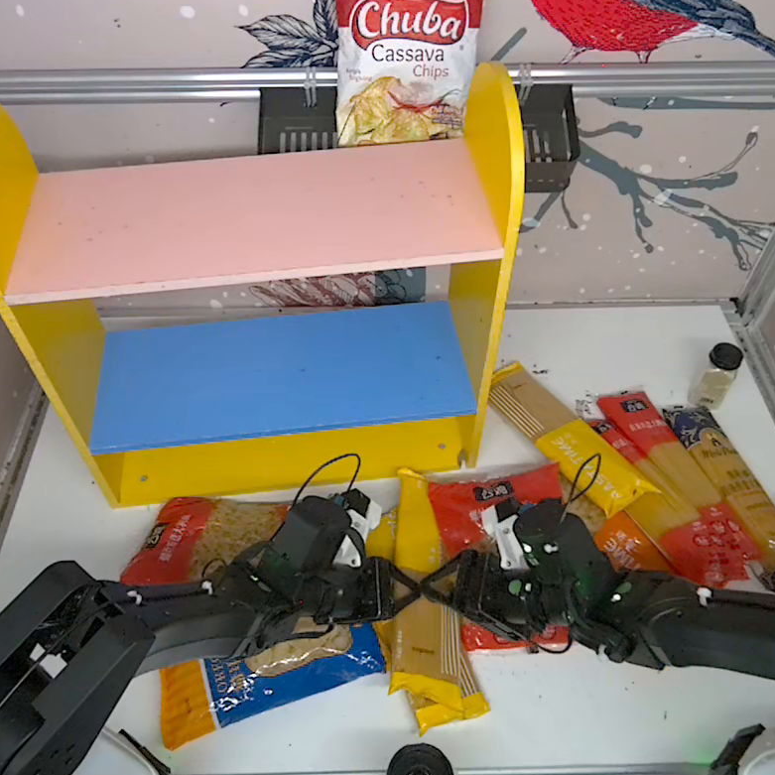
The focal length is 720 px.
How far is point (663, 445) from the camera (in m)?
1.015
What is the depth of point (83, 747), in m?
0.466
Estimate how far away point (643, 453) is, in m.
1.000
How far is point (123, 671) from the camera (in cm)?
45.9
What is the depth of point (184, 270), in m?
0.712
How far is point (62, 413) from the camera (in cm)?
82.3
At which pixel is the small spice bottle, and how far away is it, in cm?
(714, 380), 104.9 cm
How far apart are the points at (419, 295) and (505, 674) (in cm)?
64.6
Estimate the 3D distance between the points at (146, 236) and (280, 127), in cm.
31.3
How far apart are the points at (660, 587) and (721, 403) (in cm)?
53.7
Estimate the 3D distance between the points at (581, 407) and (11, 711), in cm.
86.9
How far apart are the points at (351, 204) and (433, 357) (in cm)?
27.8
